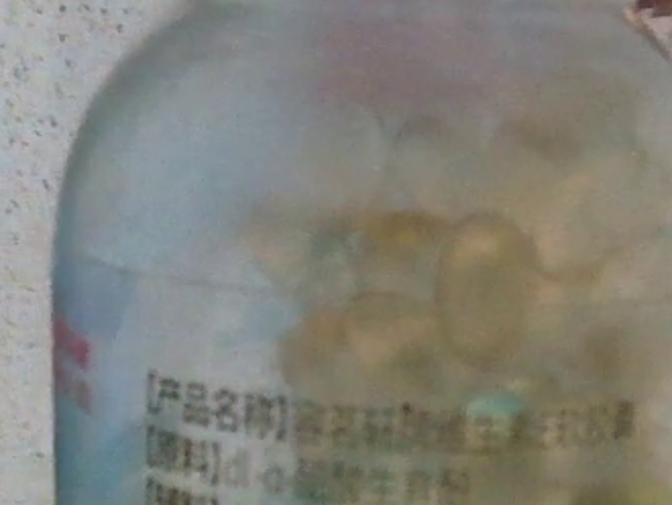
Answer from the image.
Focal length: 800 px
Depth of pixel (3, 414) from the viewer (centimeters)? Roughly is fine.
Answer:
Estimated at 34 centimeters.
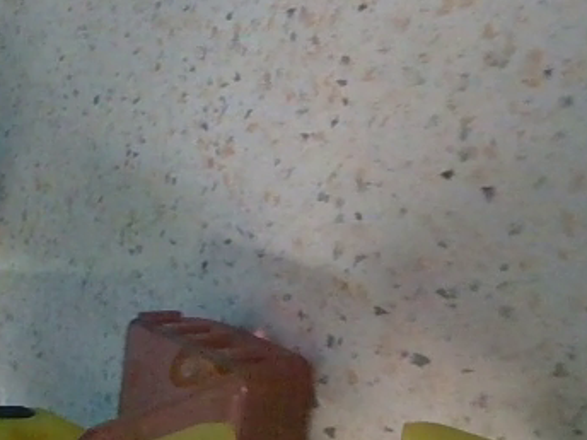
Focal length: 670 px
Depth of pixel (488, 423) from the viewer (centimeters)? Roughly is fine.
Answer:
Estimated at 11 centimeters.
